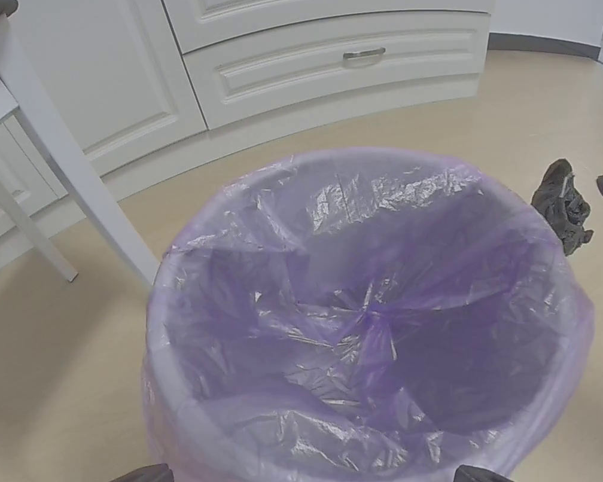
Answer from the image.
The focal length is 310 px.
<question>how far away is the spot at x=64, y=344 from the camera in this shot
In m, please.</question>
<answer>0.453m from the camera.</answer>
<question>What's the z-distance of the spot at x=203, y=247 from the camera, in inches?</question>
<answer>Looks like 7.6in.</answer>
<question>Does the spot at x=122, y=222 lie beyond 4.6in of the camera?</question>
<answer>Yes.</answer>
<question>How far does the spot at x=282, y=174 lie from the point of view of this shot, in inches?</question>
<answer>The spot at x=282, y=174 sits about 8.8in away.</answer>
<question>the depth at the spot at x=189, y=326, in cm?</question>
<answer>Its depth is about 16.2cm.</answer>
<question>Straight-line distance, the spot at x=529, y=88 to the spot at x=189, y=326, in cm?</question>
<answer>It's about 137.7cm.</answer>
